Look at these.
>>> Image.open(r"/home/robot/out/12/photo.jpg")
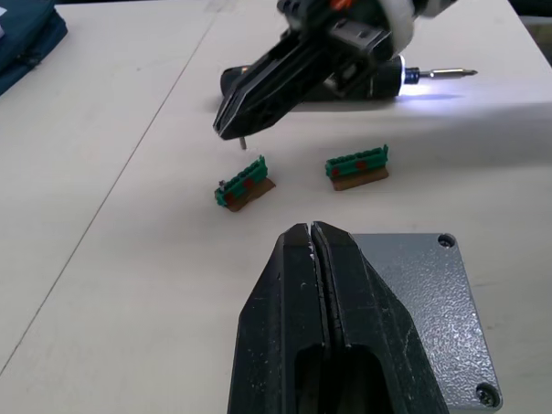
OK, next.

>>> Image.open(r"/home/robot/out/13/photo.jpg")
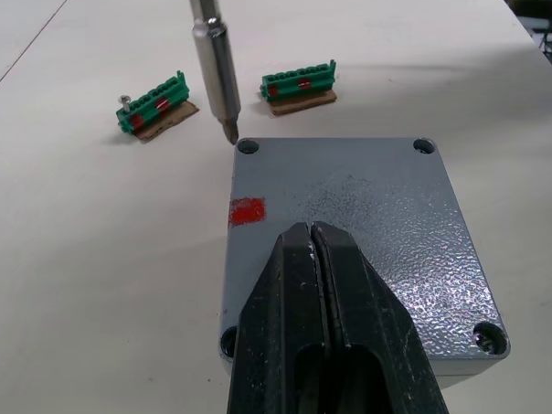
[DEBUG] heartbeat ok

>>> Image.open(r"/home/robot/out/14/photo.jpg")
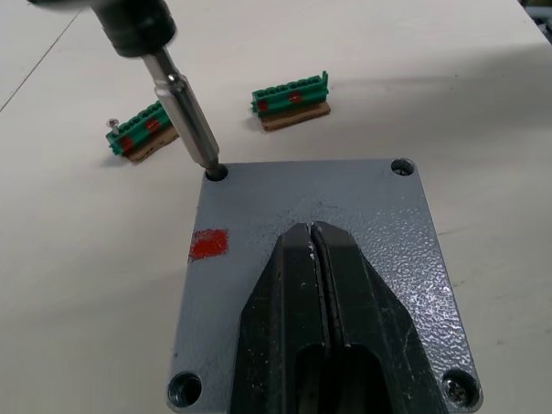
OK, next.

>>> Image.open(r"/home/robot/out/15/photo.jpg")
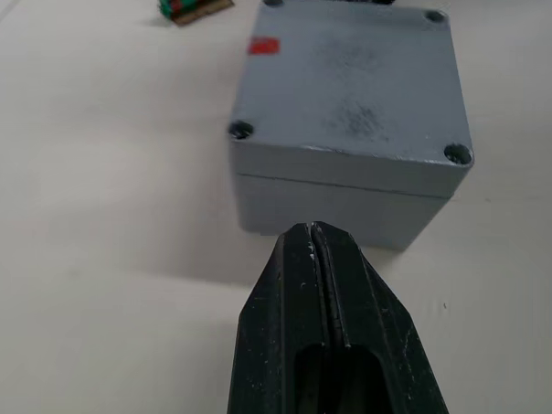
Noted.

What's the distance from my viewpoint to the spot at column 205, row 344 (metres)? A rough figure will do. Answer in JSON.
{"value_m": 0.12}
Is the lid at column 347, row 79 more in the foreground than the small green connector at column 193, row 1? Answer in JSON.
{"value": true}
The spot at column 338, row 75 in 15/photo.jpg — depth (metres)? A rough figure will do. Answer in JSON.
{"value_m": 0.11}
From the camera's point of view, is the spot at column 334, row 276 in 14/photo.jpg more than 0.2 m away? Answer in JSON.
{"value": false}
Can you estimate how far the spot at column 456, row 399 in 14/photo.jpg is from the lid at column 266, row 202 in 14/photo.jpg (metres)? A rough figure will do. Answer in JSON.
{"value_m": 0.07}
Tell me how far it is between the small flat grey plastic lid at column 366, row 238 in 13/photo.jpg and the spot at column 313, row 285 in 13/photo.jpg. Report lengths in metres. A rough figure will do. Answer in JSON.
{"value_m": 0.04}
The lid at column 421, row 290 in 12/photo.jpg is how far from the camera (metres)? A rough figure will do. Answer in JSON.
{"value_m": 0.15}
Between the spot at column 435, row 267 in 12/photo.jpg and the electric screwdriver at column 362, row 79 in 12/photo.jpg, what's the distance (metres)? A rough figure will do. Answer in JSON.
{"value_m": 0.11}
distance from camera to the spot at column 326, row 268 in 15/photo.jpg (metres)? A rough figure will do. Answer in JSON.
{"value_m": 0.07}
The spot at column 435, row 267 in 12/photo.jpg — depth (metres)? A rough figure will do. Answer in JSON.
{"value_m": 0.15}
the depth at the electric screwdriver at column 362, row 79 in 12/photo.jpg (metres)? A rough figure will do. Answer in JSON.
{"value_m": 0.20}
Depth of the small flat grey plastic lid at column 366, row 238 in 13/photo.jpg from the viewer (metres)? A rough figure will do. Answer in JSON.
{"value_m": 0.11}
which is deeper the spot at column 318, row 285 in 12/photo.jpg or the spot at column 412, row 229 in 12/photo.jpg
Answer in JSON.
{"value": "spot at column 412, row 229 in 12/photo.jpg"}
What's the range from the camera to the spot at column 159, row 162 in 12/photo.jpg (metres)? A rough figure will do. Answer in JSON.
{"value_m": 0.30}
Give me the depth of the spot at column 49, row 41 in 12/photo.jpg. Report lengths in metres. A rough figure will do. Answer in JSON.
{"value_m": 0.48}
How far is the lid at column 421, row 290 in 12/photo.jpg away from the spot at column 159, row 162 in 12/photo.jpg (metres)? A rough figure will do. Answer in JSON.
{"value_m": 0.23}
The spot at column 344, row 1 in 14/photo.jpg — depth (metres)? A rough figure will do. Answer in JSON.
{"value_m": 0.30}
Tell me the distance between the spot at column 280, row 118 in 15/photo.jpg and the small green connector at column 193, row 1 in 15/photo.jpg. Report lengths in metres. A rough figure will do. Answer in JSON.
{"value_m": 0.15}
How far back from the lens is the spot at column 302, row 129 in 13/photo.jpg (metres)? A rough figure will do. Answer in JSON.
{"value_m": 0.21}
